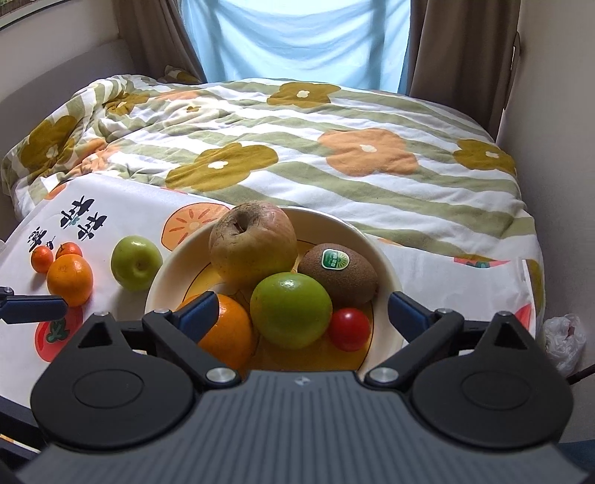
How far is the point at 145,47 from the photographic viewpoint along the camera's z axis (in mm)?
1284

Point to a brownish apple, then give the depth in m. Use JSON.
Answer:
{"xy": [253, 242], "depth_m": 0.195}

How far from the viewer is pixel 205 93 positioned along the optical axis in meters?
1.085

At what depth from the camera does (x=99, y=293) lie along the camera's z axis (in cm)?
23.5

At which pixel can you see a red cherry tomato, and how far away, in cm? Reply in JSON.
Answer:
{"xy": [349, 327], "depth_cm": 18.4}

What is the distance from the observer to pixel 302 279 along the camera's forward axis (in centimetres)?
18.3

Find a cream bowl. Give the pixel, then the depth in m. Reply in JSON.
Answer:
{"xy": [386, 261], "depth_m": 0.218}

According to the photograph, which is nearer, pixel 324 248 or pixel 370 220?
pixel 324 248

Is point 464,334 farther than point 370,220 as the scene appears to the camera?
No

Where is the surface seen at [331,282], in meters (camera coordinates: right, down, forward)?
(0.023, 0.040, 0.204)

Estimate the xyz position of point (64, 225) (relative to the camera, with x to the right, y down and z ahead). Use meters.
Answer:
(-0.360, -0.005, 0.309)

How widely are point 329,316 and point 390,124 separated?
833mm

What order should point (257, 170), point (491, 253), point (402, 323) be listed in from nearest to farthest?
point (402, 323) → point (491, 253) → point (257, 170)

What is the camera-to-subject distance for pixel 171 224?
304mm

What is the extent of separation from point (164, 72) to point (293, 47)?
0.889m

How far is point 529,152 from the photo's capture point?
0.750 m

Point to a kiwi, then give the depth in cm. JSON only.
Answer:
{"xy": [338, 271], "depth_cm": 20.5}

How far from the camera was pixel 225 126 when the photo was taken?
90.9 centimetres

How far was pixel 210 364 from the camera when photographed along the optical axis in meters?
0.061

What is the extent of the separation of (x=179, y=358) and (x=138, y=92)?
5.072ft

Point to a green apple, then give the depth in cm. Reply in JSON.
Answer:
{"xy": [290, 308], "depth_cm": 16.9}

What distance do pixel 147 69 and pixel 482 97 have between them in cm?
197.0

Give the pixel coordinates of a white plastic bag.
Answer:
[565, 338]
